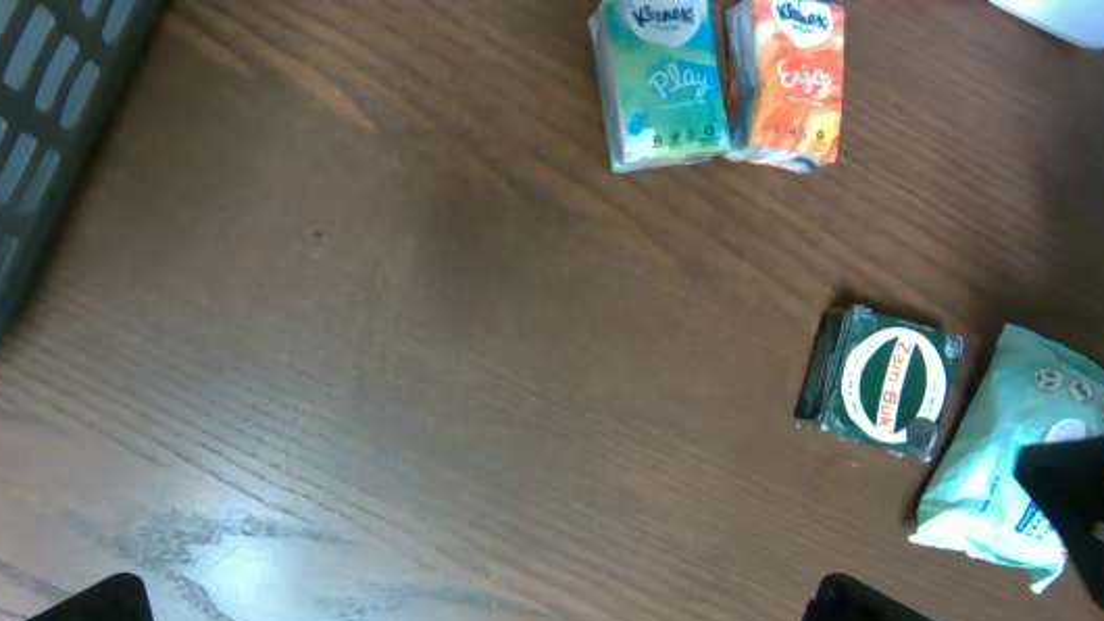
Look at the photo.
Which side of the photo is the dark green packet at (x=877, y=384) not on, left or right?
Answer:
left
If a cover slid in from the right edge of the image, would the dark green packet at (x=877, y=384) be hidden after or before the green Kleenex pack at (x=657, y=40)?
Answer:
before
